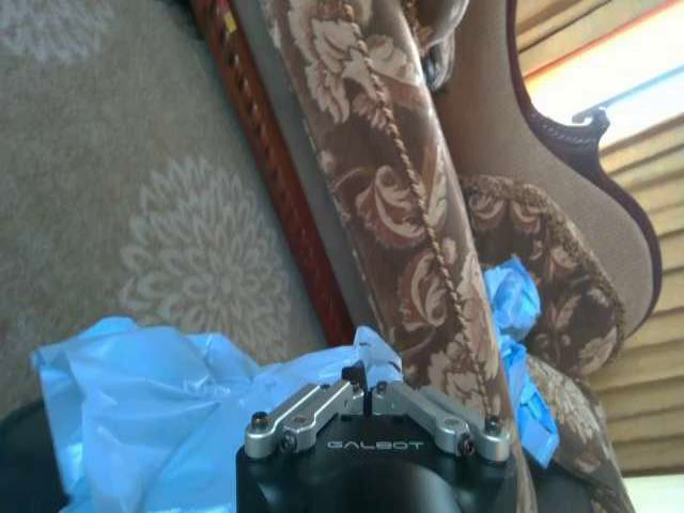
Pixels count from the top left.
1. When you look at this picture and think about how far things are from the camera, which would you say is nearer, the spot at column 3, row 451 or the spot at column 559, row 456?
The spot at column 3, row 451.
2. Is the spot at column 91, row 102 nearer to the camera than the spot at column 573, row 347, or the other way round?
The spot at column 91, row 102.
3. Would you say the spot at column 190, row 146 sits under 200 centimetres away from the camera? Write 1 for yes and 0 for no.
1
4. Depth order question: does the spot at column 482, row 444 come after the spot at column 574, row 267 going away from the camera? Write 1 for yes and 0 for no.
0
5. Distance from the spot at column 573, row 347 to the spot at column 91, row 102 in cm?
162.1 centimetres.
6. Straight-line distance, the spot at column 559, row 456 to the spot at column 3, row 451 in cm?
128.0 centimetres.
